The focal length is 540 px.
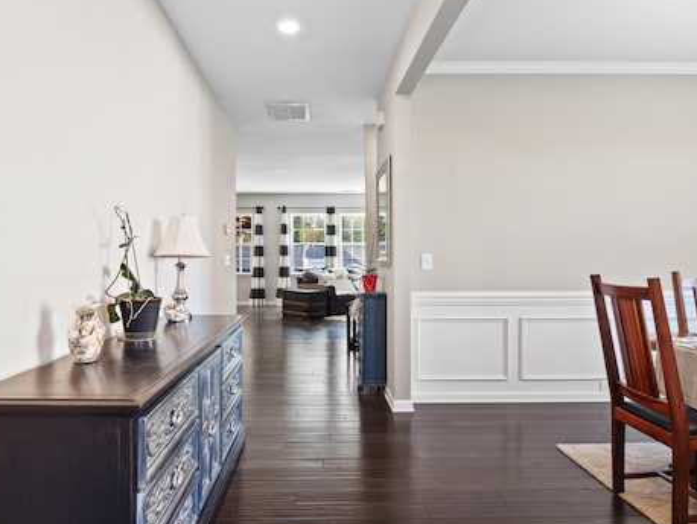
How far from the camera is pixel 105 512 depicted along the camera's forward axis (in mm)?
1320

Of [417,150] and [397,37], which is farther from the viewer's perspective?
[417,150]

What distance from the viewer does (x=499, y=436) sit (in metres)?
3.51

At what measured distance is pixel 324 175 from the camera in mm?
9998

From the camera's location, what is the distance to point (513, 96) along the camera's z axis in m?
4.45

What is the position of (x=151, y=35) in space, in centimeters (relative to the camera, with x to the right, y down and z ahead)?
(-109, -125, 296)

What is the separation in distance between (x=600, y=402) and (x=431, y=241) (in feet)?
6.05

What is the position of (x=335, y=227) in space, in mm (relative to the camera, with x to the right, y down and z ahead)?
(-325, -808, 12872)

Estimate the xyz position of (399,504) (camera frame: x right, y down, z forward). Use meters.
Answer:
(0.23, 1.13, 2.50)

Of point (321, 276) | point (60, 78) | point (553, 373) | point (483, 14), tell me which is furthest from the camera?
point (321, 276)

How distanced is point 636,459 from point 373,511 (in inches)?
66.9

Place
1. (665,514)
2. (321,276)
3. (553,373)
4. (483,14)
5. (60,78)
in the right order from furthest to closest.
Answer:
(321,276), (553,373), (483,14), (665,514), (60,78)

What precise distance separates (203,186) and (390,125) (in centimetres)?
159

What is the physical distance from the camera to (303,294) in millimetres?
10123

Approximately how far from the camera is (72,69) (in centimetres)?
197

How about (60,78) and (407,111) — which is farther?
(407,111)

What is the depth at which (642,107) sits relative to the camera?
4492 millimetres

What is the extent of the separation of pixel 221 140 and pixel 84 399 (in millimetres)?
4252

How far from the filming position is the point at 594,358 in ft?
14.5

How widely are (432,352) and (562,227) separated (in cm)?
145

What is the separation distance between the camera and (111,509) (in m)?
1.32

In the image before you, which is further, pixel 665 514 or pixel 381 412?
pixel 381 412

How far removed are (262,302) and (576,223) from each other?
9326 mm
